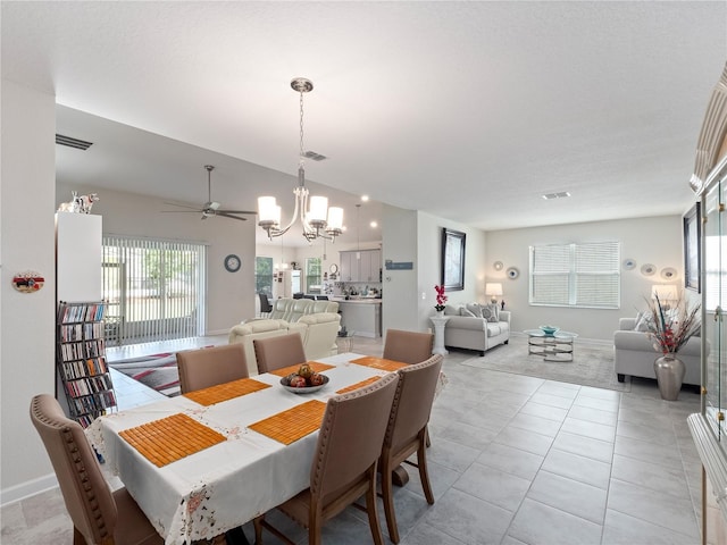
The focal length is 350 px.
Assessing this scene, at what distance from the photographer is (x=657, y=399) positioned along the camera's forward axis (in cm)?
396

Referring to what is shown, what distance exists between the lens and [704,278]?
1.64 metres

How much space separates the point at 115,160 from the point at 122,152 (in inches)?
17.5

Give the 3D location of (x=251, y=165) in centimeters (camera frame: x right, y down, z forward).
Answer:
(-153, -147, 476)

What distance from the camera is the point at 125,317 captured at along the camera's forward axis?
6.66m

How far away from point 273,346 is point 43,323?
4.93 ft

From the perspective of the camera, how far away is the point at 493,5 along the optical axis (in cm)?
153

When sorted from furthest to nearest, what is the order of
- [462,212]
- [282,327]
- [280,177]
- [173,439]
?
[462,212] > [280,177] > [282,327] > [173,439]

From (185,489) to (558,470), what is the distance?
2.54m

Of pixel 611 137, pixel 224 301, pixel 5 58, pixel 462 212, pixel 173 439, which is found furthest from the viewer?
pixel 224 301

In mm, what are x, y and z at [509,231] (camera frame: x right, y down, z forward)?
(3546, -1007, 8453)

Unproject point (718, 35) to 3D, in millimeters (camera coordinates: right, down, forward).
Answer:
(1722, -1149, 1688)

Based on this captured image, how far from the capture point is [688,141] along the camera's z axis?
9.95 ft

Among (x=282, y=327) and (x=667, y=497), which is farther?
(x=282, y=327)

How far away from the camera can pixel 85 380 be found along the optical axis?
2.70 metres

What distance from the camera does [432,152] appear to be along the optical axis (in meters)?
3.38

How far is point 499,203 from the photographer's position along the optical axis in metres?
5.61

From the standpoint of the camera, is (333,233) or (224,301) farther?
(224,301)

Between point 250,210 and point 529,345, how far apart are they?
6.42 meters

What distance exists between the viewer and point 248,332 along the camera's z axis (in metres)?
3.79

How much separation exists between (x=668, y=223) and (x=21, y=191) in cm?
908

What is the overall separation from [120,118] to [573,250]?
8166mm

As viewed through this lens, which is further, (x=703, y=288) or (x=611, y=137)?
(x=611, y=137)
